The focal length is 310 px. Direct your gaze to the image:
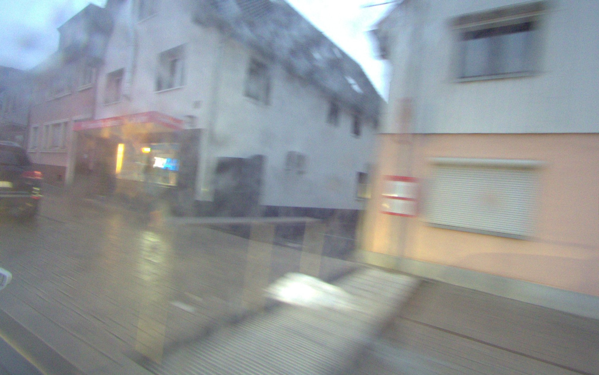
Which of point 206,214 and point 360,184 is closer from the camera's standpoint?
point 206,214

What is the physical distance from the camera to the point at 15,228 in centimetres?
632

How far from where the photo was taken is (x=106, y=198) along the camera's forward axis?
1242cm

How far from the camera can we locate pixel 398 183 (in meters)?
6.02

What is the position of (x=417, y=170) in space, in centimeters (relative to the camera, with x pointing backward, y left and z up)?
(-627, -237, 51)

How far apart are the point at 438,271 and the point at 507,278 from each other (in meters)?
1.10

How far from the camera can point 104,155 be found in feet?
43.1

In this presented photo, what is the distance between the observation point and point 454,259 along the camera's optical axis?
584 centimetres

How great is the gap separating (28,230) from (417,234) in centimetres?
792

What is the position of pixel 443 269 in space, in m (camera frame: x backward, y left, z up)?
(-5.86, -2.71, -1.35)

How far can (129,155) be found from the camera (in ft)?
38.4

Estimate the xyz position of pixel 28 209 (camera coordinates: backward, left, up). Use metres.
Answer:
(-6.87, 6.08, -0.29)

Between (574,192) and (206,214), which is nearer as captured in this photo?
(574,192)

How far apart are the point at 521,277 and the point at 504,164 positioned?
1886mm

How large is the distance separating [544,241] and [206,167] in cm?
788

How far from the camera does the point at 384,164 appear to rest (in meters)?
6.63

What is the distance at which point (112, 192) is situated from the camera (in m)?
12.0

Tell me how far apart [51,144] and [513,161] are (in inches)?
892

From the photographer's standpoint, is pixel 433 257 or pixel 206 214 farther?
pixel 206 214

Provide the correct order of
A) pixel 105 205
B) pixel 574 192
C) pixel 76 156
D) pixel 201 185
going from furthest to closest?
pixel 76 156, pixel 105 205, pixel 201 185, pixel 574 192

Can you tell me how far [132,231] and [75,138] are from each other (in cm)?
1205

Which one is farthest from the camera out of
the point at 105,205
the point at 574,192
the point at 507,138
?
the point at 105,205

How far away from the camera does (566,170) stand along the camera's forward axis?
16.5 ft
